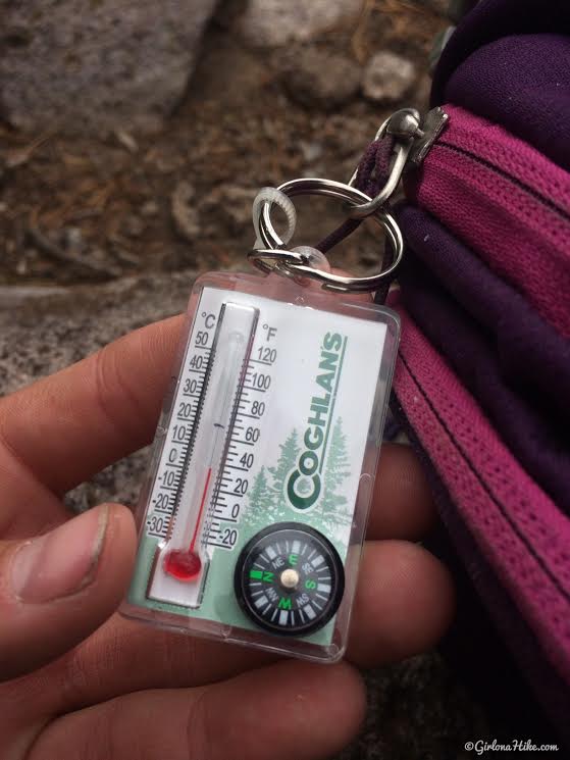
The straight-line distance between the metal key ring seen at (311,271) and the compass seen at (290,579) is 4.5 cm.
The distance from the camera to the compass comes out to 15.2 cm.
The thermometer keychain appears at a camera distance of 16.0 cm.
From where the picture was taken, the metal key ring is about 16.4 cm away.
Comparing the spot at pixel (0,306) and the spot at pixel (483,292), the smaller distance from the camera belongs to the spot at pixel (483,292).
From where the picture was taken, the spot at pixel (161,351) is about 18.4 cm away.
